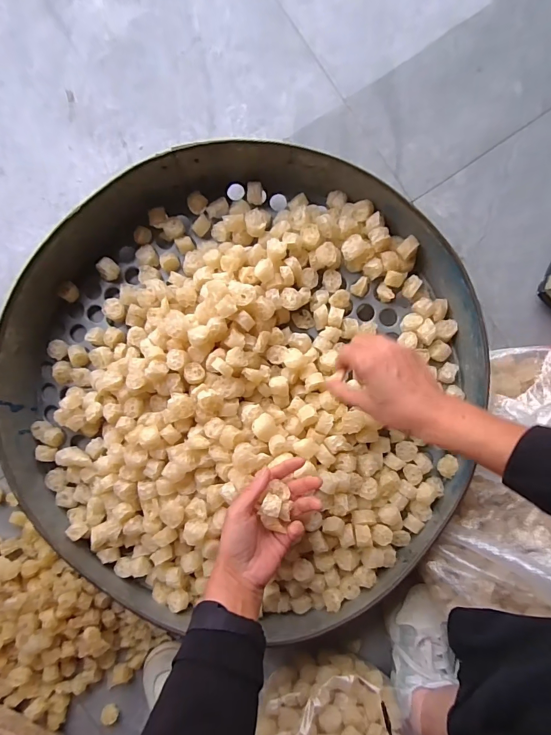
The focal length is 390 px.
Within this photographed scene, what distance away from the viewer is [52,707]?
47.8 cm

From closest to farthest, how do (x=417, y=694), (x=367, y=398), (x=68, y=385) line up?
(x=367, y=398) < (x=417, y=694) < (x=68, y=385)

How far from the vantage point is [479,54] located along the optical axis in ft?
2.061

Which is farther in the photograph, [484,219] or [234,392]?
[484,219]

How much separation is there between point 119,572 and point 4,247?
0.473 meters

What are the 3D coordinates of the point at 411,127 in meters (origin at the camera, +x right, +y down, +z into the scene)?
(0.195, -0.336, 0.614)

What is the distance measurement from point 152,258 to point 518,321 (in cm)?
52.5

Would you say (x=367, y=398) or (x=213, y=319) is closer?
(x=367, y=398)

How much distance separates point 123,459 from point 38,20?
61.9 centimetres

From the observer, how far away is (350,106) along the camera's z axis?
0.620 m

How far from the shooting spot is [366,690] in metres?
0.442

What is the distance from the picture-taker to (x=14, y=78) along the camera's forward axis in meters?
0.601

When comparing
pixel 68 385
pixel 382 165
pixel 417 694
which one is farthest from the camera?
pixel 382 165

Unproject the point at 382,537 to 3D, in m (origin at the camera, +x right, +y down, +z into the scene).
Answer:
(0.129, 0.208, 0.452)

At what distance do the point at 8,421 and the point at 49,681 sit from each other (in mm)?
355

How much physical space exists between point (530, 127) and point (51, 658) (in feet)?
3.275

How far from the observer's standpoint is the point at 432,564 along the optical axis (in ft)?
1.457

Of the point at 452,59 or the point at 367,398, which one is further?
the point at 452,59

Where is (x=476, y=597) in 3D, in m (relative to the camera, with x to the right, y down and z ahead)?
(0.229, 0.264, 0.418)

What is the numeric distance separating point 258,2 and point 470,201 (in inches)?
16.28

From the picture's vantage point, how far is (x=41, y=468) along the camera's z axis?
0.519 metres

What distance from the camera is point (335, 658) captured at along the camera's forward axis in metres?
0.471

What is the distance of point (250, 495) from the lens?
39.1 centimetres
